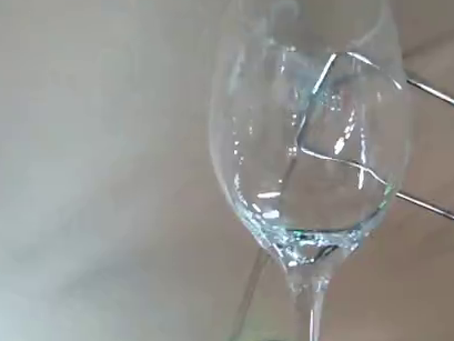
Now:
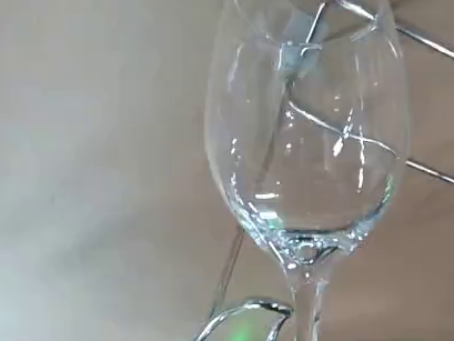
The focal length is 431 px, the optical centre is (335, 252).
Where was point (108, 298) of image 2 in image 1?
[114, 325]
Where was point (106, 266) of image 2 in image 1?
[114, 293]
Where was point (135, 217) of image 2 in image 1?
[146, 247]
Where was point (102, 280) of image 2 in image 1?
[110, 307]
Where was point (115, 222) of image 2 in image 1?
[126, 252]
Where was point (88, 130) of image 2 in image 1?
[105, 166]
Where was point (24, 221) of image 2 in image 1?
[38, 249]
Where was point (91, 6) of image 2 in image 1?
[117, 55]
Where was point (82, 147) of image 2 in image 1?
[99, 181]
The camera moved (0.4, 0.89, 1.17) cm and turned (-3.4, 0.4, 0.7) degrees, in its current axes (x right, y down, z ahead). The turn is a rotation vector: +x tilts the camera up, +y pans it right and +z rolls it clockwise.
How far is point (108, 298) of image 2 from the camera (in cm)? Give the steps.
In image 1: (114, 325)
Lens distortion: small
Without the rotation = (114, 325) rotated by (3.4, -0.4, -0.7) degrees = (113, 302)
Parallax in x = 113 − 108 = 5 px, too small to triangulate
Estimated depth ≈ 83.7 cm
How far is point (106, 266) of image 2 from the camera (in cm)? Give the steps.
In image 1: (114, 293)
Lens distortion: small
Without the rotation = (114, 293) rotated by (3.4, -0.4, -0.7) degrees = (111, 270)
Parallax in x = 111 − 106 = 5 px, too small to triangulate
Estimated depth ≈ 71.5 cm
